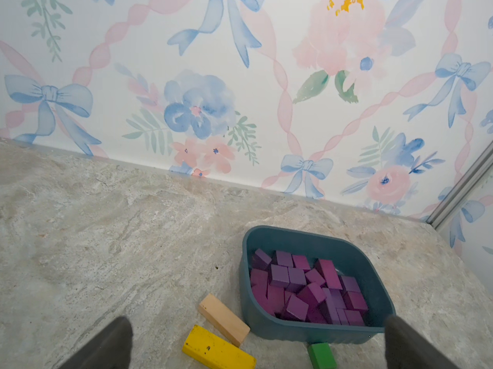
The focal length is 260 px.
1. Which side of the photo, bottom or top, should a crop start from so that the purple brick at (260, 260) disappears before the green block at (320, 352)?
top
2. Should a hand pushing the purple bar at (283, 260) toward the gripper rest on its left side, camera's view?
no
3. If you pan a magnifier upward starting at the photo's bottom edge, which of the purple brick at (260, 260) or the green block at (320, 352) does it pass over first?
the green block
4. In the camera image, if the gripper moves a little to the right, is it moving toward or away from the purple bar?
toward
